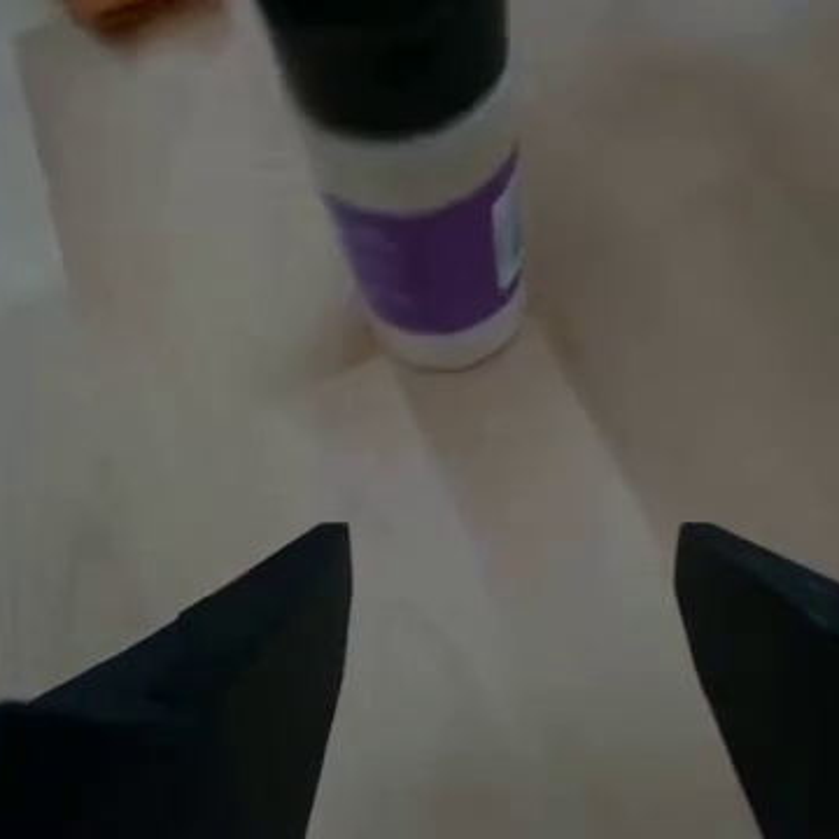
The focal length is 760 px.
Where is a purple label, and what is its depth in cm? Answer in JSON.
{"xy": [439, 259], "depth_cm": 17.0}
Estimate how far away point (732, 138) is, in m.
0.244
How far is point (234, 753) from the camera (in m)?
0.062
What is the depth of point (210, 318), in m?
0.239
